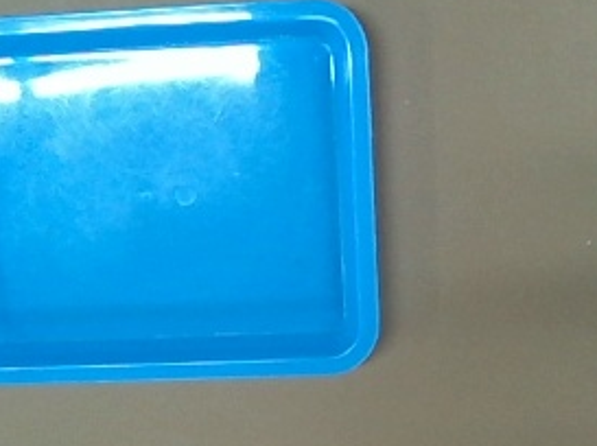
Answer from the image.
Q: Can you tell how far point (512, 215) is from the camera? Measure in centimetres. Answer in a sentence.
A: The z-distance from the camera to point (512, 215) is 61.2 centimetres.
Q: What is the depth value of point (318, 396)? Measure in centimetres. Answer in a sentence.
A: The distance between the lens and point (318, 396) is 64.3 centimetres.
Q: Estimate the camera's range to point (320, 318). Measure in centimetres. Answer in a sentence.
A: By my estimate, point (320, 318) is 63.3 centimetres from the camera.
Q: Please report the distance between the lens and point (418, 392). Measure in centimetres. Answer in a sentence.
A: Along the camera's viewing axis, point (418, 392) is 63.7 centimetres out.
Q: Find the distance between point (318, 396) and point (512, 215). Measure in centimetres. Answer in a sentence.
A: Between point (318, 396) and point (512, 215), the distance is 19.9 centimetres.
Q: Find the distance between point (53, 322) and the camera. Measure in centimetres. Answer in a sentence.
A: The depth of point (53, 322) is 64.8 centimetres.
